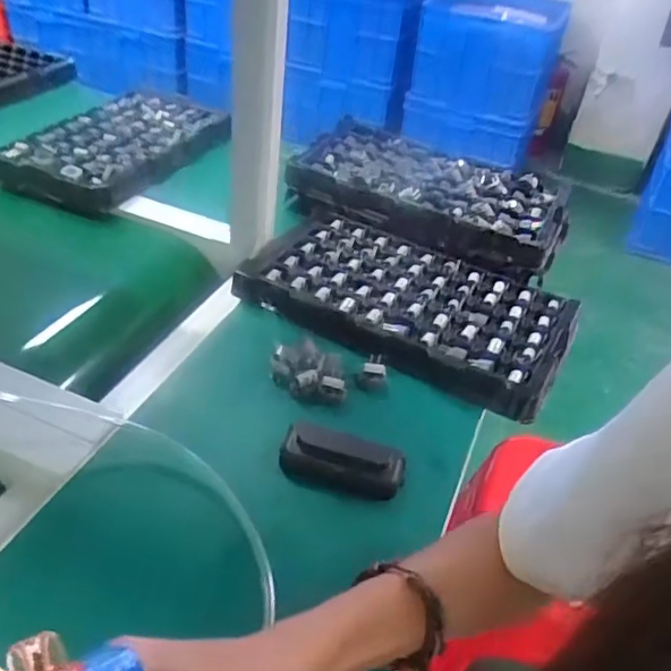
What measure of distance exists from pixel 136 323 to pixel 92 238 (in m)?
0.126

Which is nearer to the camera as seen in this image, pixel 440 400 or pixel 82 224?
pixel 440 400

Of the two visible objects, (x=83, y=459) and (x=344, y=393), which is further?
(x=344, y=393)

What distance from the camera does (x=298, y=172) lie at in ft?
2.934

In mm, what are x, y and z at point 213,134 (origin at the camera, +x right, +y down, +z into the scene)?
(-187, -309, 999)

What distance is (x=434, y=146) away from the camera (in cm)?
260.2

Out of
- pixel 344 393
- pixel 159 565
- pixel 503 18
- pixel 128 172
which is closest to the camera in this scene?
pixel 159 565

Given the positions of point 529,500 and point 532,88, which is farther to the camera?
point 532,88

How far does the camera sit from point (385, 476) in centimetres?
55.2

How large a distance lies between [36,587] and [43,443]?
13.2cm

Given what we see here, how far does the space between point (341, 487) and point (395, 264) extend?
340 mm

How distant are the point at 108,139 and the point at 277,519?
0.709m

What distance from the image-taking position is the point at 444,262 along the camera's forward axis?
2.706 ft

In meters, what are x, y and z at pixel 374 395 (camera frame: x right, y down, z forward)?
(0.039, 0.059, 0.651)

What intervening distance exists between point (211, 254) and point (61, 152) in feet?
1.047

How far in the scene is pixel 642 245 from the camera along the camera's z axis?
224.9cm

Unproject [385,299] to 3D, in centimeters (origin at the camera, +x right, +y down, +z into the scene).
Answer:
(5.8, -4.1, 74.3)

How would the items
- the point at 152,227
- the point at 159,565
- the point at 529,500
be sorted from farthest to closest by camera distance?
the point at 152,227, the point at 159,565, the point at 529,500

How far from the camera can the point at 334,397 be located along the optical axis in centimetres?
63.2

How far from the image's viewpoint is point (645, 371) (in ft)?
6.328

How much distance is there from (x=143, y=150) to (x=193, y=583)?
2.270ft

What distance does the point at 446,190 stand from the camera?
35.70 inches

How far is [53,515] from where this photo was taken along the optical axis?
0.503 m
